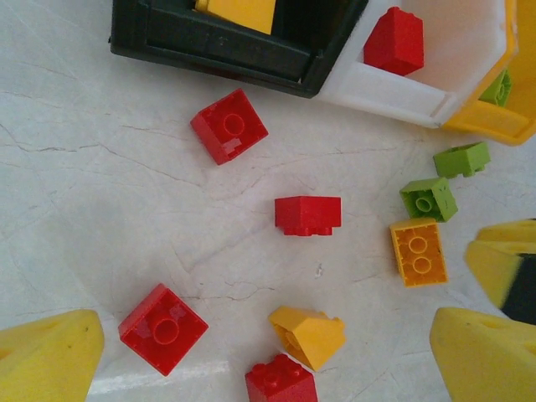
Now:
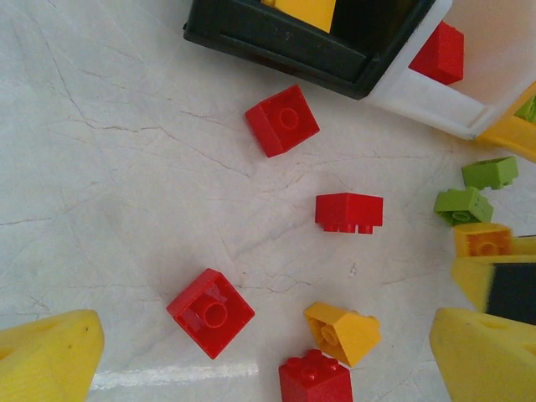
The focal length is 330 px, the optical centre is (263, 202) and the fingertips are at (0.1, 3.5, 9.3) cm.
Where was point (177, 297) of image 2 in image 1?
[129, 315]
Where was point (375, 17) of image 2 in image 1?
[319, 12]
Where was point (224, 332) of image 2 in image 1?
[176, 347]
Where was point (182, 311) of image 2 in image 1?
[128, 331]
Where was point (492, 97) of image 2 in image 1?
[455, 83]
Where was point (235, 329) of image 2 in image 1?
[188, 344]
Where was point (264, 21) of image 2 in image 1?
[193, 28]
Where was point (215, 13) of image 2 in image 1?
[138, 25]
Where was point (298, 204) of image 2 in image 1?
[256, 209]
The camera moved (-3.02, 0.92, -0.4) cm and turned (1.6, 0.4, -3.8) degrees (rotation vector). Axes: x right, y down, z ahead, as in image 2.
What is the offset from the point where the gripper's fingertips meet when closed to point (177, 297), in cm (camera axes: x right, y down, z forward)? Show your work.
Match in image 1: (129, 315)
Lens distortion: small
Without the rotation = (129, 315) rotated by (-1.6, -0.4, 3.8) degrees = (117, 316)
Parallax in x = 117 - 177 = -60 px
Pixels from centre = 117 - 263 = -146 px
Depth = (focal length * move right - pixels from centre * move ahead) / parallax = (330 * (-3.02) - (-146) * (-0.4)) / (-60) = (-996.6 - 58.4) / (-60) = -1055 / (-60) = 17.6 cm
Right of the camera = (x - centre x) * depth / focal length = (177 - 263) * 17.6 / 330 = -4.6 cm
Down from the camera = (y - centre y) * depth / focal length = (297 - 202) * 17.6 / 330 = 5.1 cm
Offset = (right, down, depth) - fingertips = (-4.6, 5.1, 17.6) - (0.1, 3.5, 9.3) = (-4.7, 1.6, 8.3) cm
Between the fingers? no
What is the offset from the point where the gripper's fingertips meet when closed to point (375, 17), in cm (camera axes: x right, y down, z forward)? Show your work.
Match in image 1: (319, 12)
Lens distortion: small
Without the rotation = (319, 12) rotated by (-1.6, -0.4, 3.8) degrees = (328, 28)
Parallax in x = 328 - 375 = -47 px
Pixels from centre = 328 - 263 = 65 px
Depth = (focal length * move right - pixels from centre * move ahead) / parallax = (330 * (-3.02) - 65 * (-0.4)) / (-47) = (-996.6 - (-26)) / (-47) = -970.6 / (-47) = 20.7 cm
Right of the camera ~ 7.1 cm
Down from the camera ~ -11.8 cm
Offset = (right, down, depth) - fingertips = (7.1, -11.8, 20.7) - (0.1, 3.5, 9.3) = (7.0, -15.3, 11.4) cm
Between the fingers? no
